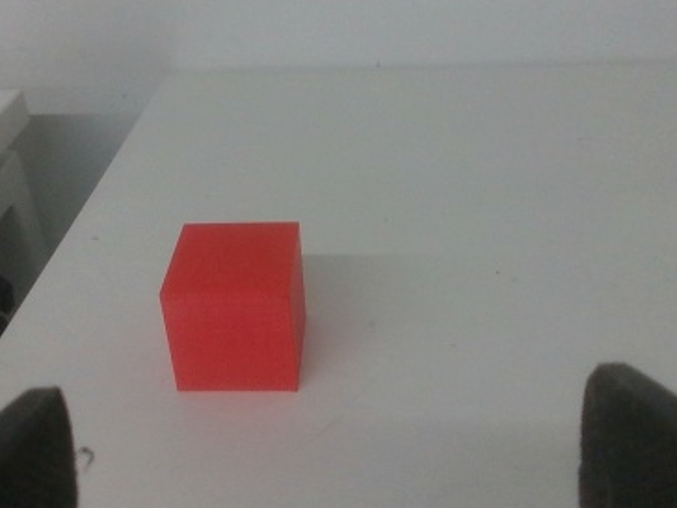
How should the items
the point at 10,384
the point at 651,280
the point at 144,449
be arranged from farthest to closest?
1. the point at 651,280
2. the point at 10,384
3. the point at 144,449

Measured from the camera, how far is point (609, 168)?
47.3 cm

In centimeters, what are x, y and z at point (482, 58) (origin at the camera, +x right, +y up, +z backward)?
(10.7, 14.5, -62.4)

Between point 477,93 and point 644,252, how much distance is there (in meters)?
0.21

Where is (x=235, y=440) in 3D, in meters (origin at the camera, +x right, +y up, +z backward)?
(-0.039, -0.070, -0.320)

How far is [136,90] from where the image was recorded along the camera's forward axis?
2.168ft

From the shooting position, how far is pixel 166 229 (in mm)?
452

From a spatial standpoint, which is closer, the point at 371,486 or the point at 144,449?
the point at 371,486

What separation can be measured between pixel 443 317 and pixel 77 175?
0.44 m

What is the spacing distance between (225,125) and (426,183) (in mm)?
158

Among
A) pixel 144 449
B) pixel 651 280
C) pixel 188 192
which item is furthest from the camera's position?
pixel 188 192

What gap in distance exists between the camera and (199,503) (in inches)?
11.69

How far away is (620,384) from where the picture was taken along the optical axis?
0.350 ft

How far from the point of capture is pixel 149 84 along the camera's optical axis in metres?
0.66

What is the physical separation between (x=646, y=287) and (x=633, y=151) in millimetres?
133

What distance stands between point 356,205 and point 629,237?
140mm

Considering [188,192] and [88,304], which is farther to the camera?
[188,192]

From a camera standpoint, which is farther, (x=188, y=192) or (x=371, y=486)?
(x=188, y=192)

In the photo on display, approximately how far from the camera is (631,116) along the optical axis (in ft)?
1.73

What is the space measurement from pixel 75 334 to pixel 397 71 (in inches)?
13.15

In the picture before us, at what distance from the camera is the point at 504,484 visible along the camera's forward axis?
29.5 centimetres

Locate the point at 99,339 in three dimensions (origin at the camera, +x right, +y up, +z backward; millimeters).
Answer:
(-107, -38, -376)

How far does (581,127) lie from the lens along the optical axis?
1.701 ft
